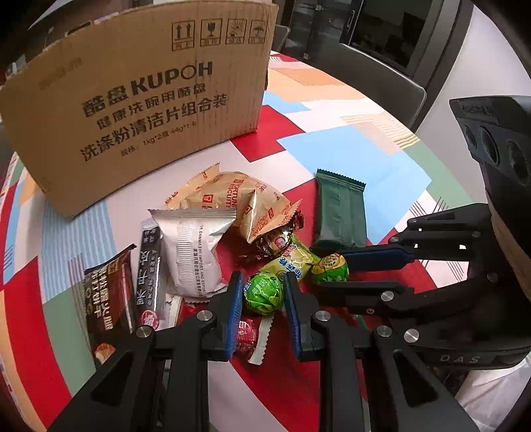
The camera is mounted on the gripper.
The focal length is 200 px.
grip width for the bright green wrapper @ (x=262, y=291): 2.2 cm
which nearer the large brown cardboard box or the dark snack packet @ (x=340, y=212): the large brown cardboard box
the bright green wrapper @ (x=262, y=291) depth value: 10.7 cm
